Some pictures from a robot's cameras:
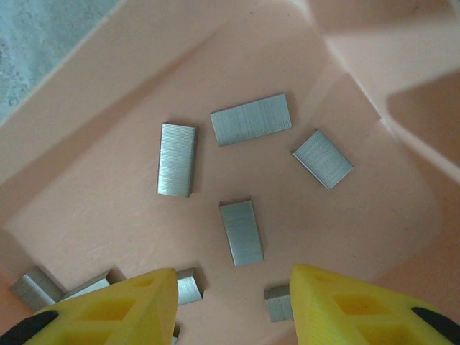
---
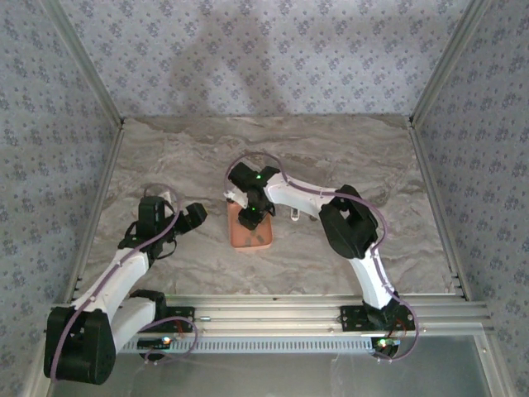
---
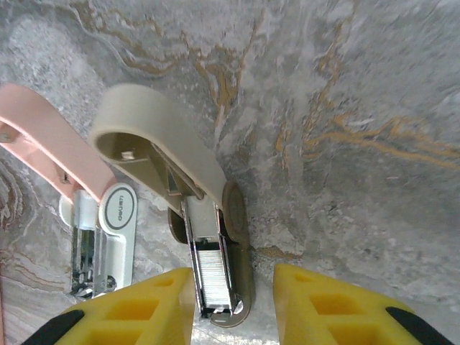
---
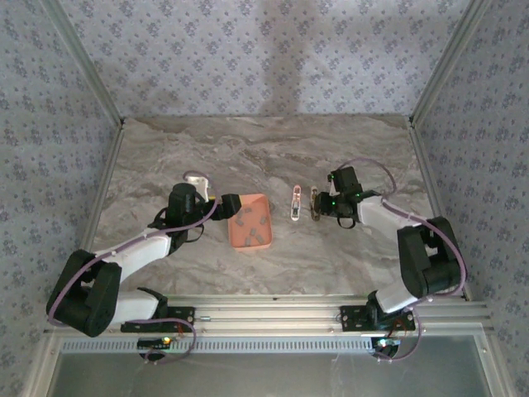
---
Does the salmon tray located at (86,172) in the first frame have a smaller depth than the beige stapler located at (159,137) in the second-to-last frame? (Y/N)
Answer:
N
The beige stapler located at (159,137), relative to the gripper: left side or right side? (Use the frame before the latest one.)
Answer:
left
